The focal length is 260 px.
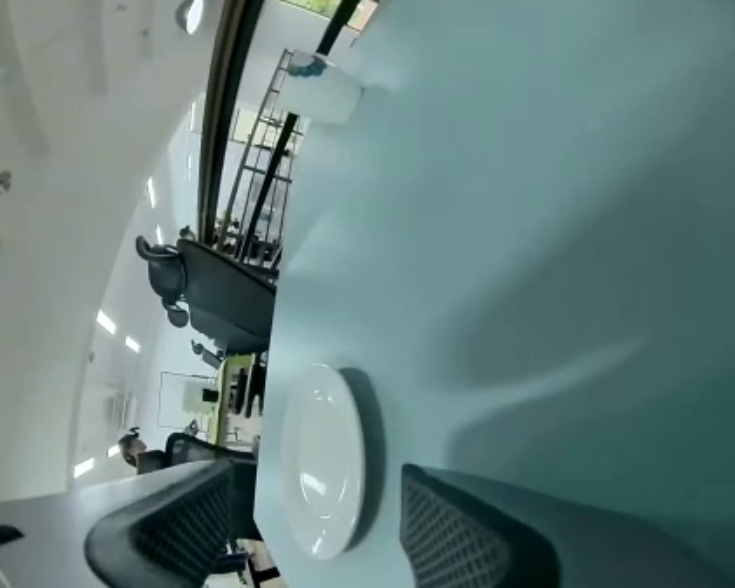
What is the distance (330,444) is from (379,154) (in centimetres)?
23.3

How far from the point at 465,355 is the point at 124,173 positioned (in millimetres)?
4265

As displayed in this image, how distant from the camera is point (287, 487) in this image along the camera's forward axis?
19.4cm

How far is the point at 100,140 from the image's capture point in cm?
220.6

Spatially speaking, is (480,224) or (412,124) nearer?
(480,224)

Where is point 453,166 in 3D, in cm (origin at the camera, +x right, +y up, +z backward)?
(4.8, 7.0, -14.4)

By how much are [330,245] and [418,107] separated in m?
0.149

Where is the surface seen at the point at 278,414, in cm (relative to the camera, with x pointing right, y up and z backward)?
(-11.2, -15.5, -30.3)

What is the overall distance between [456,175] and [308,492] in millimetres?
241

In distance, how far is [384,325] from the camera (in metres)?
0.163

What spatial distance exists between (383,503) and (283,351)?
0.845ft

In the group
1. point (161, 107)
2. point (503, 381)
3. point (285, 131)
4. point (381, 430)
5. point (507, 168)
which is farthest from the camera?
point (161, 107)

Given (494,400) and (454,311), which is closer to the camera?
(494,400)

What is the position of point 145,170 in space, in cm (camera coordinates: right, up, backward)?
(-292.6, 187.5, -275.8)

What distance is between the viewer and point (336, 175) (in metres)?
0.311

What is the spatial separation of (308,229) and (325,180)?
7.1 cm

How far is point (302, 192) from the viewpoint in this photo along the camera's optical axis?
1.488ft

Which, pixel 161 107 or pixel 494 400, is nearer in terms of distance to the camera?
pixel 494 400

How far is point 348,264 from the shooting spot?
0.228 meters

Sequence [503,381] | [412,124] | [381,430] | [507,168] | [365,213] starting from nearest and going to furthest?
[503,381] → [507,168] → [381,430] → [412,124] → [365,213]

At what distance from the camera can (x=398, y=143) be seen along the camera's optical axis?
200 millimetres

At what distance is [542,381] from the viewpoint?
8.0cm

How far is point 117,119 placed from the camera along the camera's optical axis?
2.443 meters
